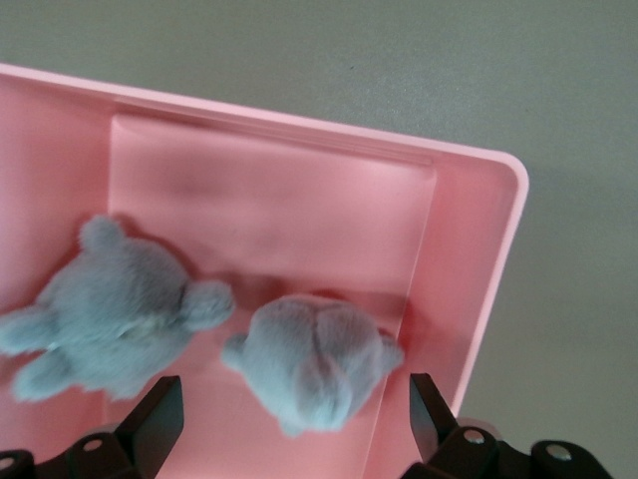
To reach the grey plush toy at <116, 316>, the pink bin at <275, 204> would have to move horizontally in the image, toward the left.
The grey plush toy is the target; the vertical direction the pink bin at <275, 204> needs to travel in the image is down.
